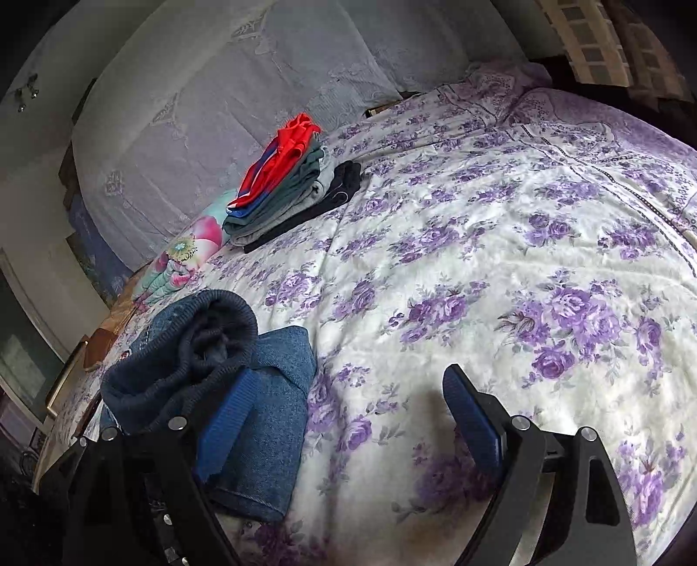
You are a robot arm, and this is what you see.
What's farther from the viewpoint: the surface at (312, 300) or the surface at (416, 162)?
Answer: The surface at (416, 162).
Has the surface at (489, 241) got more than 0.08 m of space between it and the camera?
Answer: yep
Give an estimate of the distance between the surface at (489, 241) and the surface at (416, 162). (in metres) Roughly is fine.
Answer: Approximately 0.34 m.
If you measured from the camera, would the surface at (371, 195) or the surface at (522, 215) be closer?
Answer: It's the surface at (522, 215).
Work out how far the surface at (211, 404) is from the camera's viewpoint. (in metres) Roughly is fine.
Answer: Somewhere near 0.08 m.
